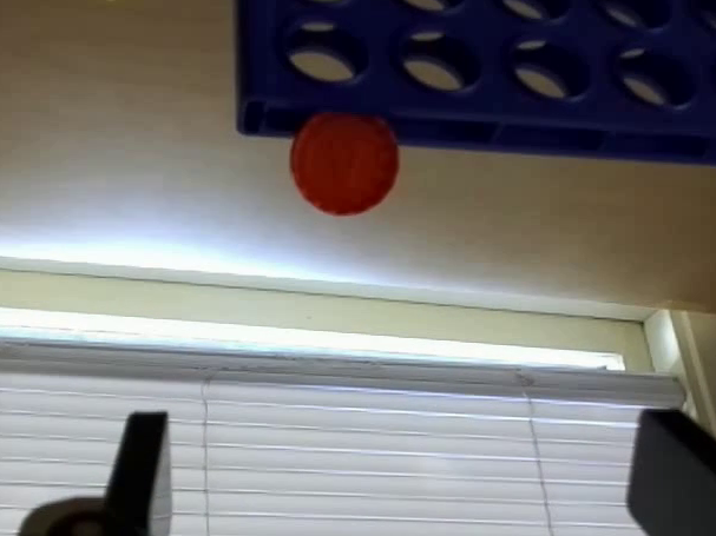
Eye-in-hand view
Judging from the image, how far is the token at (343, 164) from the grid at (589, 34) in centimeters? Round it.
10 centimetres
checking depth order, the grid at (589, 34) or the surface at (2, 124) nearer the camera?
The grid at (589, 34)
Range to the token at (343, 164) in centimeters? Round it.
25 centimetres
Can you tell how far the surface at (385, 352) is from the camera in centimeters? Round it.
88 centimetres
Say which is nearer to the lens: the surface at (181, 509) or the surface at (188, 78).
The surface at (188, 78)
